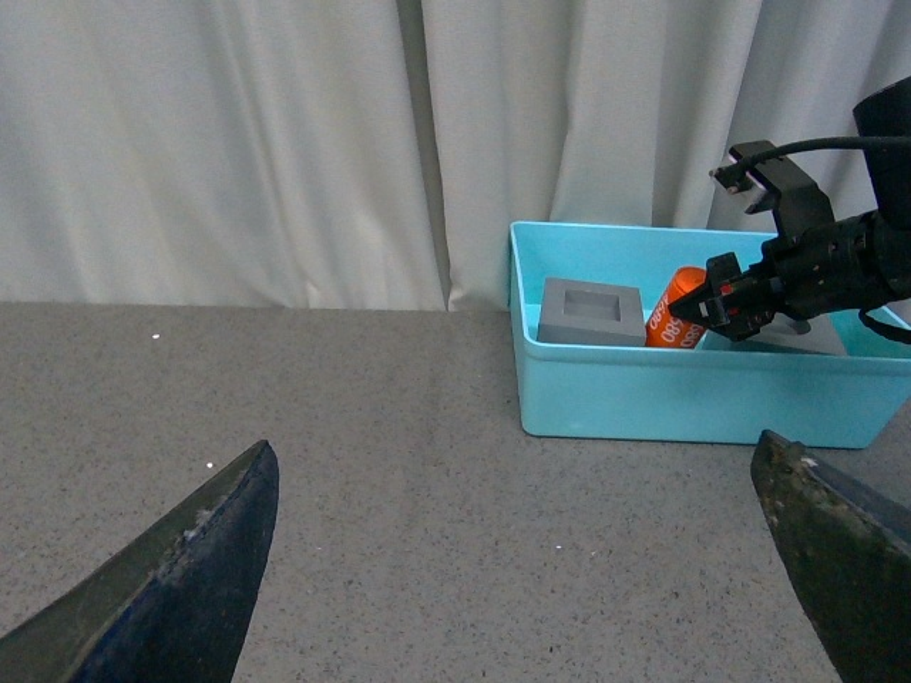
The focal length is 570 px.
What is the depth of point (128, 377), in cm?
54.4
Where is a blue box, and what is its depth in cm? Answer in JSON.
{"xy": [602, 392], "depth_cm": 45.3}
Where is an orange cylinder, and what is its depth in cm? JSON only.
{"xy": [665, 330], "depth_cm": 47.0}
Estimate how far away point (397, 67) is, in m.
0.510
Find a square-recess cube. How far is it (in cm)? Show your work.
Pixel: (592, 313)
Edges: (542, 310), (643, 315)
Size in pixels = √((643 - 542)² + (315 - 310)²) = 101 px
True size ≈ 9.0 cm
Distance from the camera = focal length · true size / size in pixels = 570 · 9.0 / 101 = 50.8 cm
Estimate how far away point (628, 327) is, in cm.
48.3
